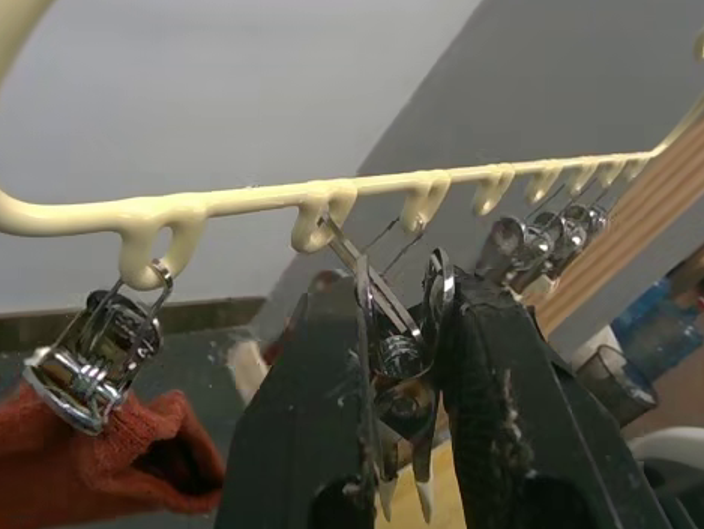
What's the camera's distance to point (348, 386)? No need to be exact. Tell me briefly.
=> Close to 69 millimeters.
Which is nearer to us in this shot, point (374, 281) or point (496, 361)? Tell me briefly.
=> Point (496, 361), it seems.
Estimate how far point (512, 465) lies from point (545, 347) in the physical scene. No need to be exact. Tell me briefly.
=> Around 20 millimeters, point to point.
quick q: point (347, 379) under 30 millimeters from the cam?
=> no
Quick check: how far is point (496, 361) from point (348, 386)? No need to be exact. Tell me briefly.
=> I'd say 19 millimeters.
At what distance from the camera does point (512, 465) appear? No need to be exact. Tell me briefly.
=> The depth is 63 millimeters.
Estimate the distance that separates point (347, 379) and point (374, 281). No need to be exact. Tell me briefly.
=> 35 millimeters or so.
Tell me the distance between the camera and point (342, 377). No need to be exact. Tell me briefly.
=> About 70 millimeters.
